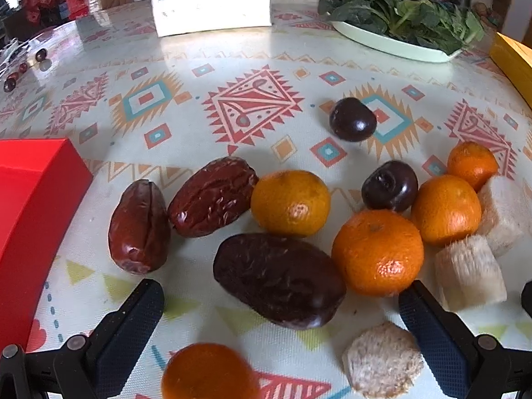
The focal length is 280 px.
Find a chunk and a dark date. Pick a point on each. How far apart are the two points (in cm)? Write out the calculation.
Chunk: pixel (467, 270), depth ≈ 9.3 cm
Dark date: pixel (284, 278), depth ≈ 9.0 cm
Difference in the image plane ≈ 7.5 cm
Depth difference = 9.3 - 9.0 = 0.3 cm
Distance = √(difference in the image plane² + depth difference²) = √(7.5² + 0.3²) = 7.5 cm
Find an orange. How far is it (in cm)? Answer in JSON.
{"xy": [377, 252], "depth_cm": 9.4}
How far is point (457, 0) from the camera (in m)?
2.330
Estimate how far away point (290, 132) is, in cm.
17.2
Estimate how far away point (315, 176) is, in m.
0.113
